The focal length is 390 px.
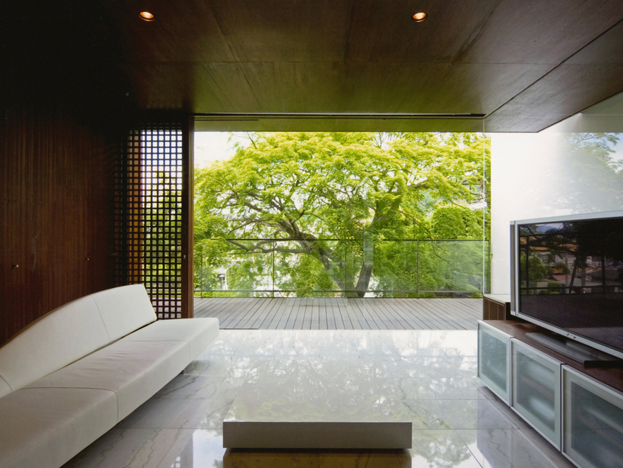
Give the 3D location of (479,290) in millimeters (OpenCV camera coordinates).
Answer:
(2277, 764, 5314)

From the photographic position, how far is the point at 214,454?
1.99 metres

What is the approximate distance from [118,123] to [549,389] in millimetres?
4636

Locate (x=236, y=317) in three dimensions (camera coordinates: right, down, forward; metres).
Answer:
(-1.01, 1.11, 5.17)

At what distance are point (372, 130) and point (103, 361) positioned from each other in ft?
12.5

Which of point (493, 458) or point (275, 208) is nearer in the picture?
point (493, 458)

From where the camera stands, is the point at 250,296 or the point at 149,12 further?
the point at 250,296

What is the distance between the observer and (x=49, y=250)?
3338mm

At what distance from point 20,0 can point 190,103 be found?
170cm

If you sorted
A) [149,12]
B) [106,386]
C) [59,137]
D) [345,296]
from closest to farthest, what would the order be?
[106,386]
[149,12]
[59,137]
[345,296]

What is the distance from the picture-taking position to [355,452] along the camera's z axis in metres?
1.75

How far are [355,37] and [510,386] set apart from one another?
2.48 meters

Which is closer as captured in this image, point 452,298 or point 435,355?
point 435,355

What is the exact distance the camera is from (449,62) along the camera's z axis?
118 inches

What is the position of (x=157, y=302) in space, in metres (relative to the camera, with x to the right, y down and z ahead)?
(-1.75, 0.78, 4.36)

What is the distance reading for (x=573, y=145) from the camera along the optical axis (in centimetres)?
353

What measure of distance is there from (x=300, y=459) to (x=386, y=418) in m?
0.44

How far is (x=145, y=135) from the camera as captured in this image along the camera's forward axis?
4.41m

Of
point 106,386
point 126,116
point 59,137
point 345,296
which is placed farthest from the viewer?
point 345,296

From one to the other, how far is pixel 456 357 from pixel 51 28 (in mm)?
4180

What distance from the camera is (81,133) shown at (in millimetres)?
3817

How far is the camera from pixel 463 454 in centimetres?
202

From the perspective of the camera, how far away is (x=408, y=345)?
409 cm
